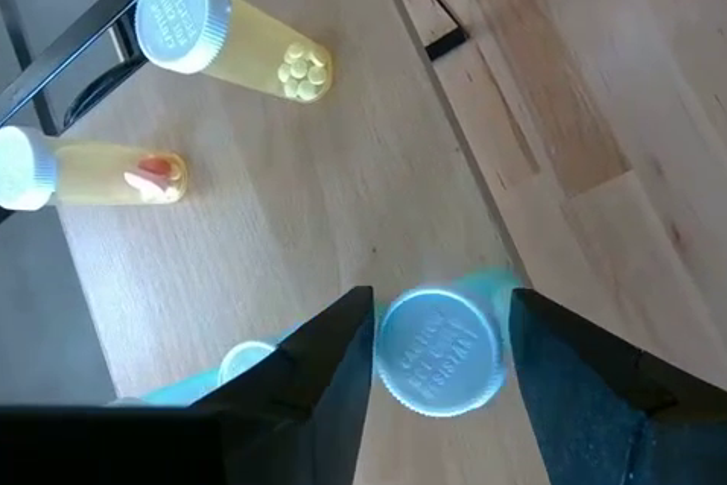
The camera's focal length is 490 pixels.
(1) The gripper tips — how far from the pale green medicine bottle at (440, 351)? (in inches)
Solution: It's 0.4 inches.
